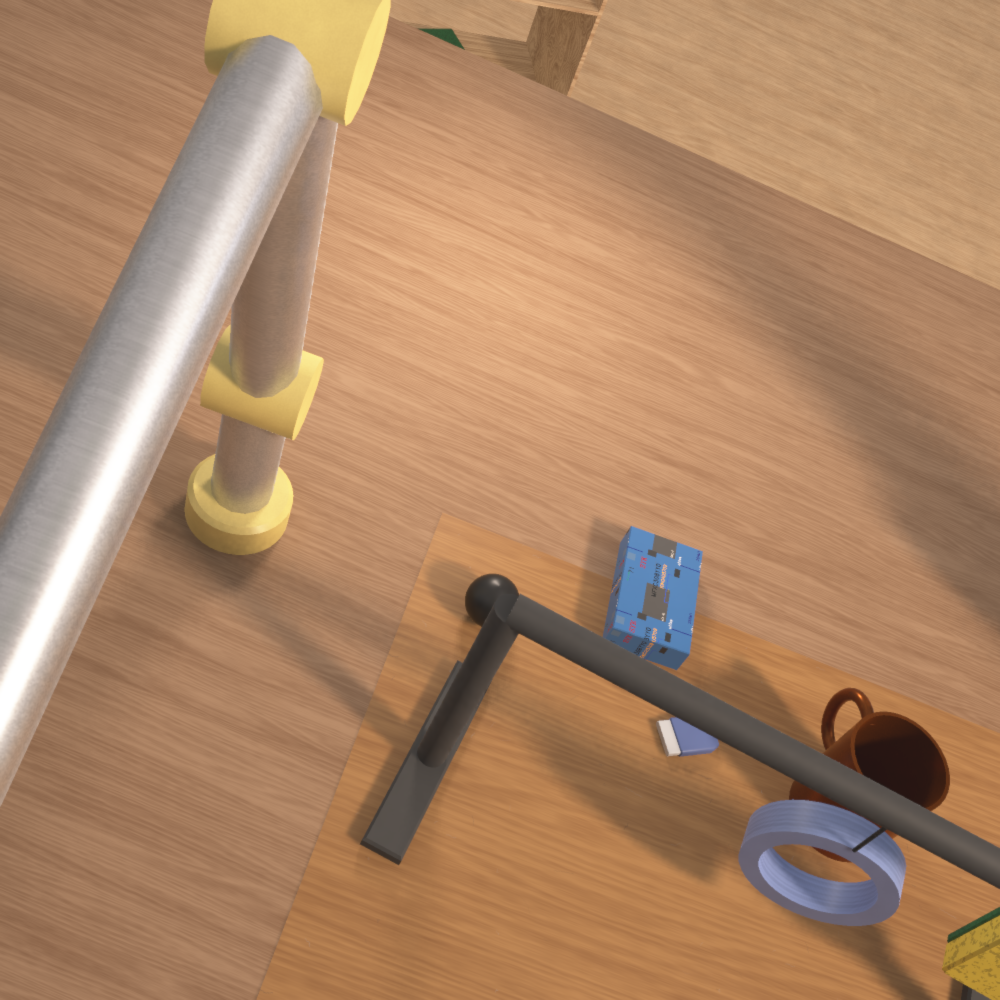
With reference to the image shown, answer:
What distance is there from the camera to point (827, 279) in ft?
4.451

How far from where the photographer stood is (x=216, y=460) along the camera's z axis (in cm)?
89.3

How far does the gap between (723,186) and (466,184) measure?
1.046 ft

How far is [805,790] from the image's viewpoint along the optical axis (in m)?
0.923

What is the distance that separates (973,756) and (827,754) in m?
0.190

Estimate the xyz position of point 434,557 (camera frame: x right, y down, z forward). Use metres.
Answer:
(-0.053, 0.046, 0.986)

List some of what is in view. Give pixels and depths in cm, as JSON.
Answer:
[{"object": "box", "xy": [654, 598], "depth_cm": 98.9}]

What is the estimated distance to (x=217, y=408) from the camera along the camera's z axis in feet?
2.701

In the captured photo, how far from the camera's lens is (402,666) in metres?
0.919

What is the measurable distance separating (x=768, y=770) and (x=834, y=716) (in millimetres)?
66

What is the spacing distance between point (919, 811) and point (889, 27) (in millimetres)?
3138

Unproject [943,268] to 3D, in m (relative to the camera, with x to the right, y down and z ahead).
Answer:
(0.517, -0.270, 1.433)

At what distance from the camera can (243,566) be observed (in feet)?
3.058

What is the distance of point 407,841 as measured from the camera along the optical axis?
32.58 inches

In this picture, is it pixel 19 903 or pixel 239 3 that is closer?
pixel 239 3

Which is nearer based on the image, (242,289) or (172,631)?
(242,289)

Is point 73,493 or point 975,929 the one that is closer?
point 73,493

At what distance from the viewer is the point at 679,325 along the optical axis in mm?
1240
